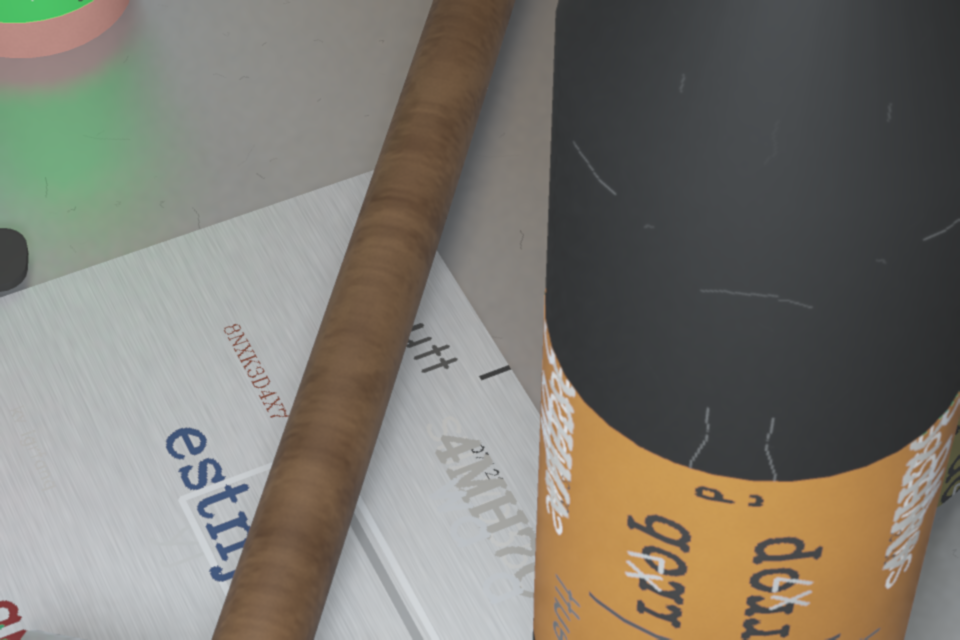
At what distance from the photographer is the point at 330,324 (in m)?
0.674

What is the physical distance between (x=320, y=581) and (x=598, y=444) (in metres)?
0.152

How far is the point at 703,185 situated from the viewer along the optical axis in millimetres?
420

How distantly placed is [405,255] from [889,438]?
0.786ft

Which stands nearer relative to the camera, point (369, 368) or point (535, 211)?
point (369, 368)

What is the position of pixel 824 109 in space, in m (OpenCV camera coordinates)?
(0.057, -0.035, 0.411)

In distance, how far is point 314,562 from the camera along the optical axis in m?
0.625

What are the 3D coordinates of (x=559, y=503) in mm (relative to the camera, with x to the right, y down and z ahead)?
(17, 39, 526)

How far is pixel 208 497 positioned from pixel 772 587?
0.208 m

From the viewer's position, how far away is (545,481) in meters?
0.533

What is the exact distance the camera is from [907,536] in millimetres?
515

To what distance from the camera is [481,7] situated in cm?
75.4

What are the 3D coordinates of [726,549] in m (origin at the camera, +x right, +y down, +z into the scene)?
(0.049, 0.046, 0.496)

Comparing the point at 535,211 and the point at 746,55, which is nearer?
the point at 746,55

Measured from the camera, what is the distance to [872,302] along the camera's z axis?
439mm

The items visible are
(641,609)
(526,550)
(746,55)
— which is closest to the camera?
(746,55)

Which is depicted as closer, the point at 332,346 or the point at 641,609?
the point at 641,609

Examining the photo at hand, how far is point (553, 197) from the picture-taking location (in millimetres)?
470

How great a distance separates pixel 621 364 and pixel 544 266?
0.252 m

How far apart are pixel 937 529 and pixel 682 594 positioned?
16.9cm

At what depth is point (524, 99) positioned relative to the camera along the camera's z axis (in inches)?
30.10

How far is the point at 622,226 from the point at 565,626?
14.2 centimetres

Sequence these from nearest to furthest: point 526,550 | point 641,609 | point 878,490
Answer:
point 878,490 → point 641,609 → point 526,550
